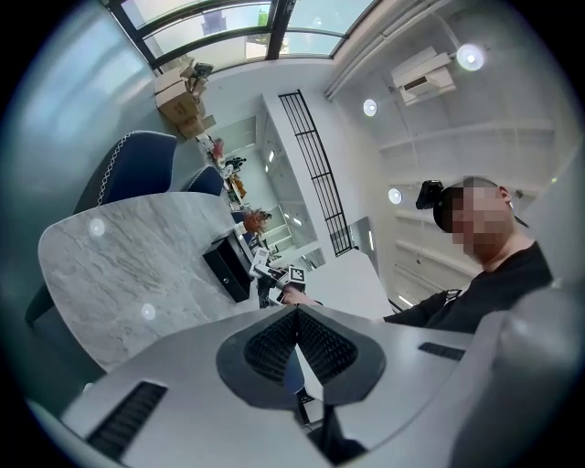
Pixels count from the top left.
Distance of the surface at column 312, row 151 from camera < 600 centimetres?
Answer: Yes.
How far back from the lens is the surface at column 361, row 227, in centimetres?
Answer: 534.0 centimetres.
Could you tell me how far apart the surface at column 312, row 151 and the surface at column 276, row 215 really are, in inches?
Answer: 125.3 inches.
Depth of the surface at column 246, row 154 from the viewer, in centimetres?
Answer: 533.5 centimetres.
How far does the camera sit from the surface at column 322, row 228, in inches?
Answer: 186.8 inches.
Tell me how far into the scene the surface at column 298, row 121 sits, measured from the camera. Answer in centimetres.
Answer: 357.7 centimetres.
